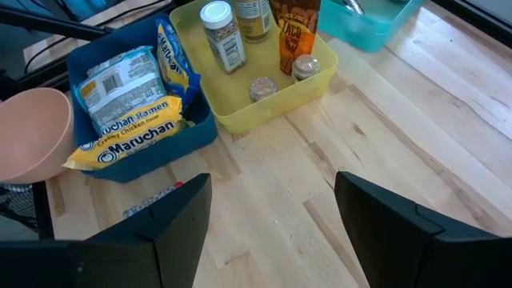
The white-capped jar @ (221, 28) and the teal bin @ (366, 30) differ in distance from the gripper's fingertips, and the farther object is the teal bin.
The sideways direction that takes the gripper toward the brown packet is right.
